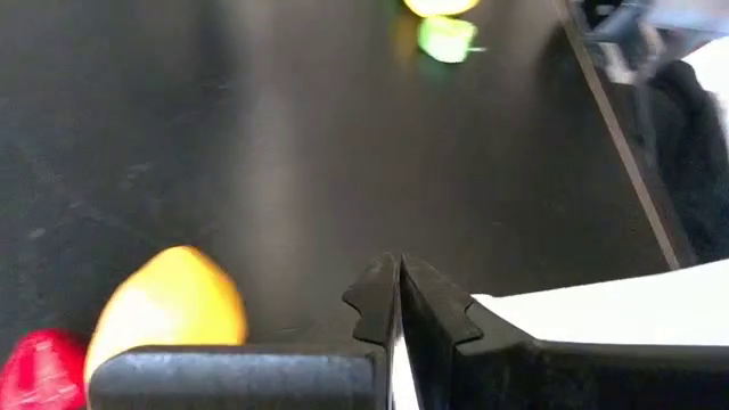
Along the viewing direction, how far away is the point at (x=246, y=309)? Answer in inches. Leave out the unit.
7.4
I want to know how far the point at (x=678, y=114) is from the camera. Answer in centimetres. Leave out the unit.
32.1
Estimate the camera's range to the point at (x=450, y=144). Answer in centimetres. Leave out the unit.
25.5
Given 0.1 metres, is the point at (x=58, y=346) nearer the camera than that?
No
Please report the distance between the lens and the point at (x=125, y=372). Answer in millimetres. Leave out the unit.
34
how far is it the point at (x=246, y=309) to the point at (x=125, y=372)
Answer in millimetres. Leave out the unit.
163
